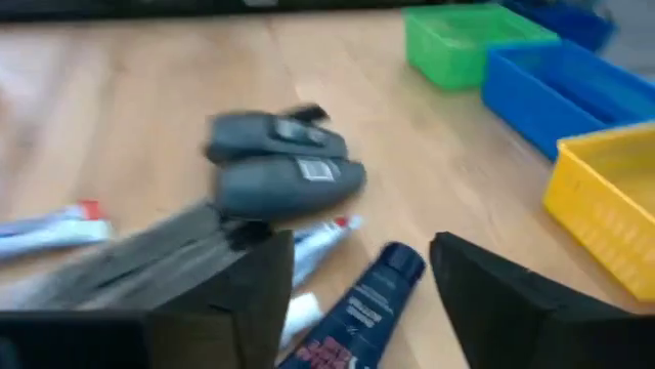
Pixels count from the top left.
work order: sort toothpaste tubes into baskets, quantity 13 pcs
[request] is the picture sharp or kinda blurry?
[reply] pretty blurry
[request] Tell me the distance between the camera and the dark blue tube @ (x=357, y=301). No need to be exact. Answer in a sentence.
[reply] The image puts the dark blue tube @ (x=357, y=301) at a depth of 18 centimetres.
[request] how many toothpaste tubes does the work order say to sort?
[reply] the work order says to sort 13 pcs.
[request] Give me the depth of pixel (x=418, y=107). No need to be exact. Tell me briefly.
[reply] From the lens, pixel (x=418, y=107) is about 36 centimetres away.
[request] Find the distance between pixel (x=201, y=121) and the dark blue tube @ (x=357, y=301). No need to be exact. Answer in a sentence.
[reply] distance from pixel (x=201, y=121) to the dark blue tube @ (x=357, y=301) is roughly 23 centimetres
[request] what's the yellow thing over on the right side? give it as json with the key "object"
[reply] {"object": "plastic basket"}
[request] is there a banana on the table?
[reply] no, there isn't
